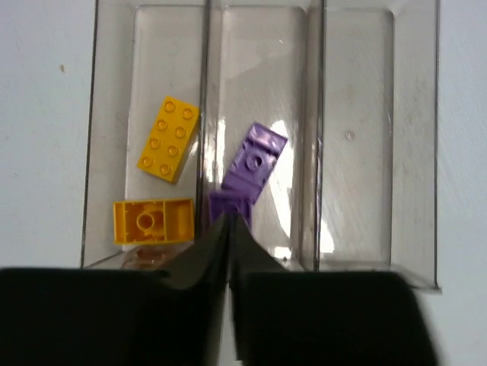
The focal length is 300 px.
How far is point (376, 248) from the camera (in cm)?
25.4
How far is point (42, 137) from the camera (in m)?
0.266
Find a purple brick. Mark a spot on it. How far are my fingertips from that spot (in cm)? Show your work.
Where the fingertips would meet: pixel (231, 220), depth ≈ 14.9 cm
Purple brick: pixel (253, 165), depth ≈ 23.6 cm
Forward = object depth − fingertip depth = 23.6 − 14.9 = 8.7 cm
Right of the fingertips ≈ 1.4 cm
Down from the fingertips ≈ -3.4 cm
Straight-line distance = √(forward² + right² + down²) = √(8.7² + 1.4² + (-3.4)²) = 9.4 cm
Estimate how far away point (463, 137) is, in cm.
25.4
